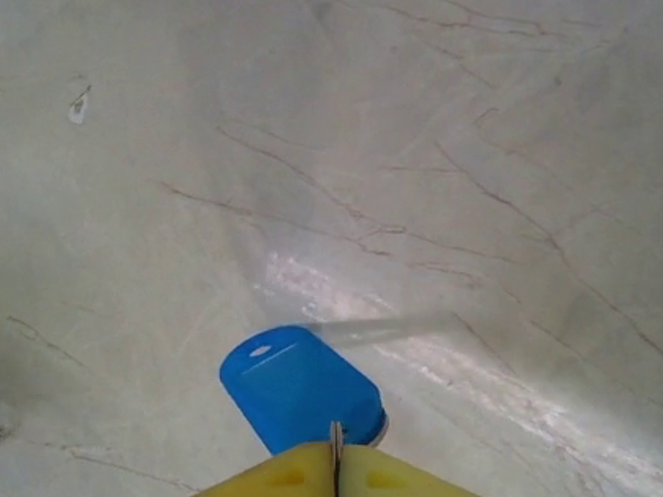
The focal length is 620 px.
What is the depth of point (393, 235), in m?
0.127
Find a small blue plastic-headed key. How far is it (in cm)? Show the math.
Pixel: (287, 379)
Opposite edges: (255, 428), (348, 363)
Apparent size = sqrt((348 - 255)^2 + (428 - 363)^2) = 113 px
Actual size: about 2.4 cm
Distance = focal length * actual size / apparent size = 620 * 2.4 / 113 = 13.2 cm
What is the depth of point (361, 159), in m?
0.127
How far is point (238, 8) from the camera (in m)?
0.133
